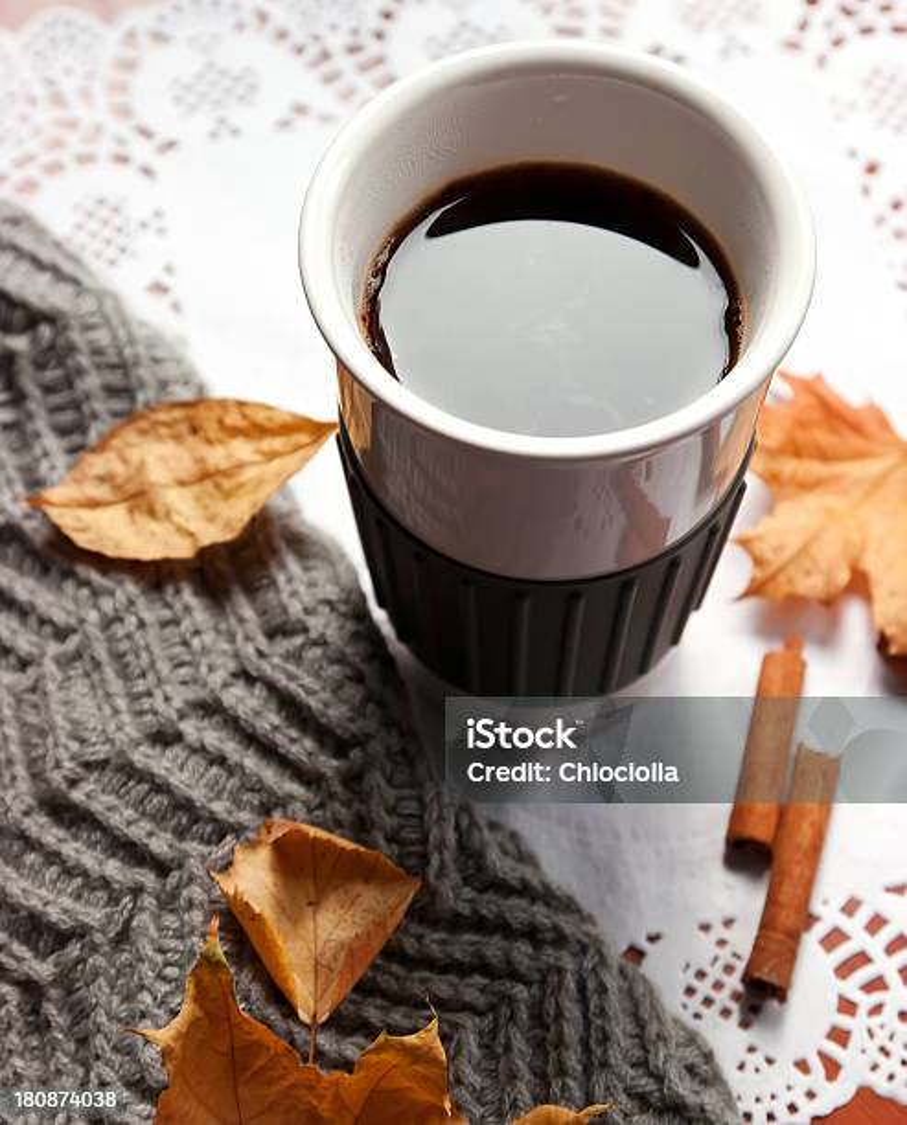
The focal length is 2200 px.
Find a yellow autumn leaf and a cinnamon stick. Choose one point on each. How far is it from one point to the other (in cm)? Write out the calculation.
Yellow autumn leaf: pixel (275, 1074), depth ≈ 43.3 cm
Cinnamon stick: pixel (793, 872), depth ≈ 47.3 cm
Offset across the image ≈ 11.4 cm
Depth offset = 47.3 - 43.3 = 4.0 cm
Distance = √(offset across the image² + depth offset²) = √(11.4² + 4.0²) = 12.1 cm
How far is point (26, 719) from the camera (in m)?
0.487
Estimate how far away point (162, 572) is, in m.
0.498
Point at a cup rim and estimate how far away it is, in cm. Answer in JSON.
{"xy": [530, 61], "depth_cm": 43.1}
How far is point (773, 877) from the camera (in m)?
0.475
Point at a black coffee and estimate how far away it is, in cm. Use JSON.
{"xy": [552, 300], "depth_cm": 43.6}
